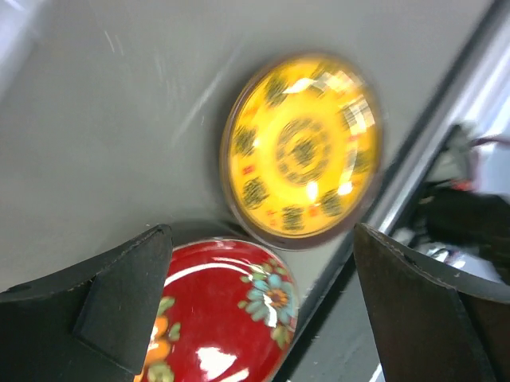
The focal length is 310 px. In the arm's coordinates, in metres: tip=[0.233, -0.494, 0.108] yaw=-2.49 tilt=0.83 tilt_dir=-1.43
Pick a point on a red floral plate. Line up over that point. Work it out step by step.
Red floral plate: pixel (225, 324)
Where the gripper would land: (206, 201)
Offset right in the picture ≈ 0.012 m
Offset up in the picture ≈ -0.101 m
Picture right, in the arm's axes = (cos(yaw), sin(yaw)) = (cos(-2.49), sin(-2.49)) = (-0.795, -0.606)
Picture up, in the arm's axes = (-sin(yaw), cos(yaw)) = (0.606, -0.795)
Move = offset right × picture right + offset up × picture up = 0.012 × (-0.795, -0.606) + (-0.101) × (0.606, -0.795) = (-0.071, 0.073) m
Goal = tip + move = (0.233, -0.494) + (-0.071, 0.073) = (0.162, -0.421) m
Distance to move = √((-0.071)² + 0.073²) = 0.102 m
Lined up to begin with (within 0.02 m)? 0.102 ≥ 0.02, so no
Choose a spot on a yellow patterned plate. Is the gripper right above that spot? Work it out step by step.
Yellow patterned plate: pixel (300, 157)
Where the gripper would land: (206, 201)
Offset right in the picture ≈ 0.077 m
Offset up in the picture ≈ 0.029 m
Picture right, in the arm's axes = (cos(yaw), sin(yaw)) = (cos(-2.49), sin(-2.49)) = (-0.795, -0.606)
Picture up, in the arm's axes = (-sin(yaw), cos(yaw)) = (0.606, -0.795)
Move = offset right × picture right + offset up × picture up = 0.077 × (-0.795, -0.606) + 0.029 × (0.606, -0.795) = (-0.044, -0.070) m
Goal = tip + move = (0.233, -0.494) + (-0.044, -0.070) = (0.189, -0.564) m
Distance to move = √((-0.044)² + (-0.070)²) = 0.083 m
Lined up (within 0.02 m)? 0.083 ≥ 0.02, so no
